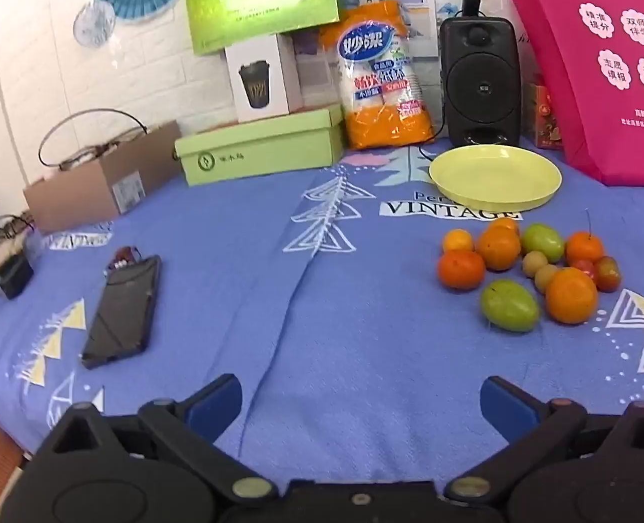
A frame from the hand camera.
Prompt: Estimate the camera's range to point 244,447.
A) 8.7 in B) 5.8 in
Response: A)

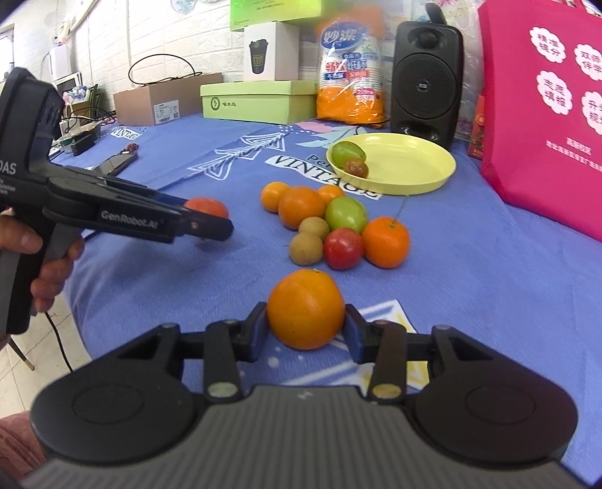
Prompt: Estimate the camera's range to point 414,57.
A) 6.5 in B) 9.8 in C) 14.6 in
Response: C)

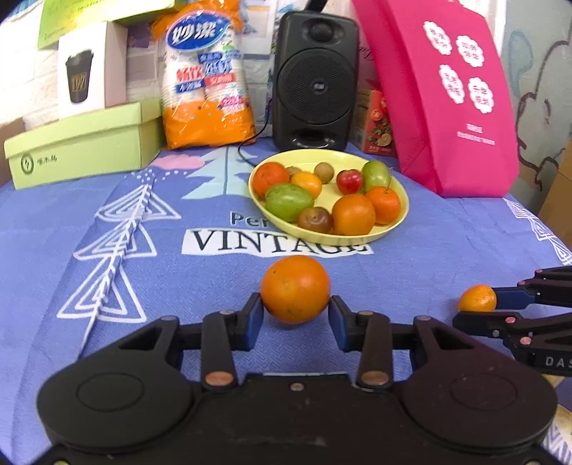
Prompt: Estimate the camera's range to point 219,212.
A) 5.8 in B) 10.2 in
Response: B)

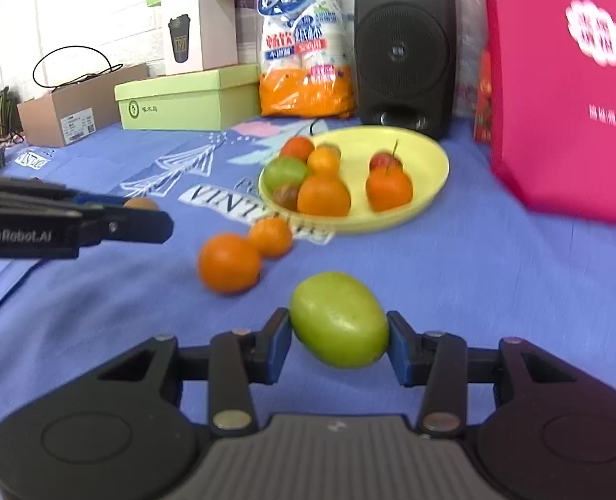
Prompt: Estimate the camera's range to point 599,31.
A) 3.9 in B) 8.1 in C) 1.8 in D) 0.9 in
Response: B)

